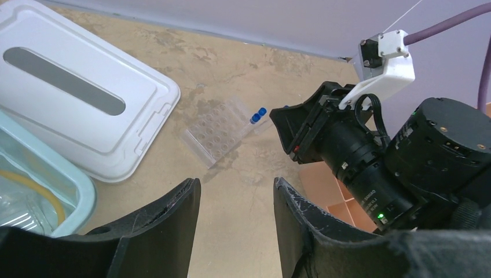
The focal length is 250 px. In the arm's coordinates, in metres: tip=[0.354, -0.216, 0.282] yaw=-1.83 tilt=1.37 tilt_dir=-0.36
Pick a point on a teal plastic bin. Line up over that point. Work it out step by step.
Teal plastic bin: at (77, 194)
Where the gripper would land: (160, 239)
Offset right in the image ≈ -0.096 m
Offset up in the image ≈ 0.015 m
Image right, in the arm's axes = (cos(yaw), sin(yaw)) = (cos(-1.83), sin(-1.83)) = (-0.256, -0.967)
Image up, in the arm's axes = (-sin(yaw), cos(yaw)) = (0.967, -0.256)
Move = offset right × image right + offset up × image up = -0.096 × (-0.256, -0.967) + 0.015 × (0.967, -0.256) = (0.039, 0.089) m
New position = tip + move = (0.354, -0.216) + (0.039, 0.089) = (0.393, -0.127) m
Length of the move = √(0.039² + 0.089²) = 0.097 m
Lined up to begin with (within 0.02 m)? 0.097 ≥ 0.02, so no
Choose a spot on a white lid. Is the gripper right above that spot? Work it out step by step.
White lid: at (89, 98)
Where the gripper would land: (160, 239)
Offset right in the image ≈ -0.139 m
Offset up in the image ≈ 0.190 m
Image right, in the arm's axes = (cos(yaw), sin(yaw)) = (cos(-1.83), sin(-1.83)) = (-0.256, -0.967)
Image up, in the arm's axes = (-sin(yaw), cos(yaw)) = (0.967, -0.256)
Move = offset right × image right + offset up × image up = -0.139 × (-0.256, -0.967) + 0.190 × (0.967, -0.256) = (0.219, 0.086) m
New position = tip + move = (0.354, -0.216) + (0.219, 0.086) = (0.573, -0.130) m
Length of the move = √(0.219² + 0.086²) = 0.235 m
Lined up (within 0.02 m)? 0.235 ≥ 0.02, so no
